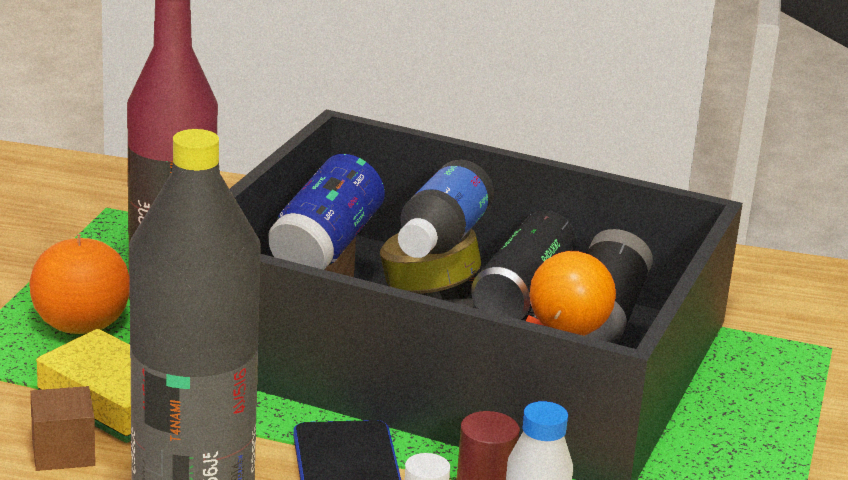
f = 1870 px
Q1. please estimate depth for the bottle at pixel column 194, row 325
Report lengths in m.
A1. 1.24 m.

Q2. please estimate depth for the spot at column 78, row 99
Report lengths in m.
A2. 3.89 m.

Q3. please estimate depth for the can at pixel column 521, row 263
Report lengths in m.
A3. 1.58 m.

